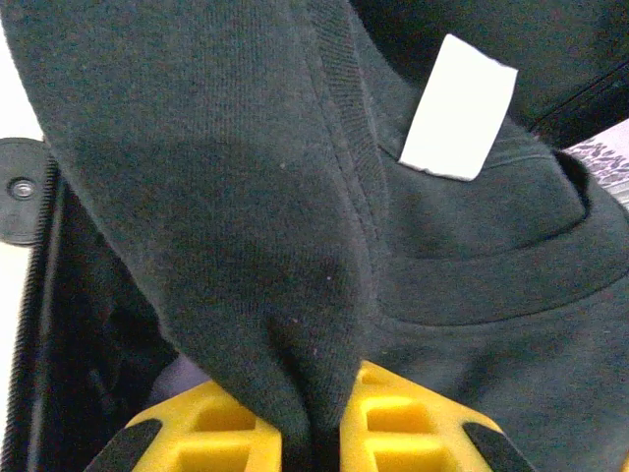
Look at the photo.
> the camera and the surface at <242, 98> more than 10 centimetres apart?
no
